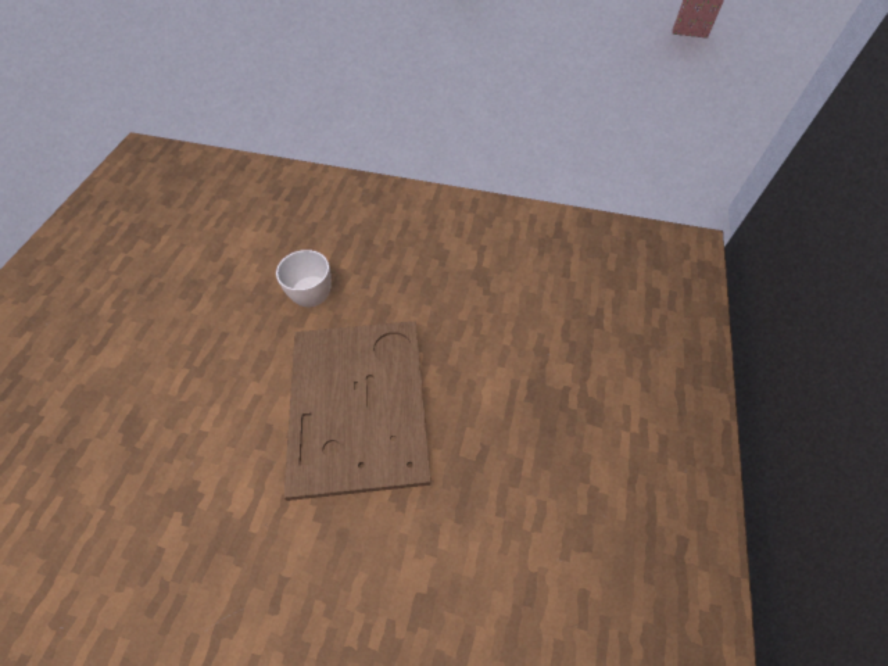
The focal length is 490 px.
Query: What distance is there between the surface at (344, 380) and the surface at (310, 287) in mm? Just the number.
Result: 113
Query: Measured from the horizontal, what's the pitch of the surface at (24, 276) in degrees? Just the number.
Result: 0
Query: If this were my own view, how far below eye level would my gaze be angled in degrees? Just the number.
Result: 57
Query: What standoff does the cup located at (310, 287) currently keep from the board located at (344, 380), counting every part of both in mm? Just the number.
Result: 36
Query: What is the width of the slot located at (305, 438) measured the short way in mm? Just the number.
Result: 10
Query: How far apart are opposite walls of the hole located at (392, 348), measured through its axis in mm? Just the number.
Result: 42
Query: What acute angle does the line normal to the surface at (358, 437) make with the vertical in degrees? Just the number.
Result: 0
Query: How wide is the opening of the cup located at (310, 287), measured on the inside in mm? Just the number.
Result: 56
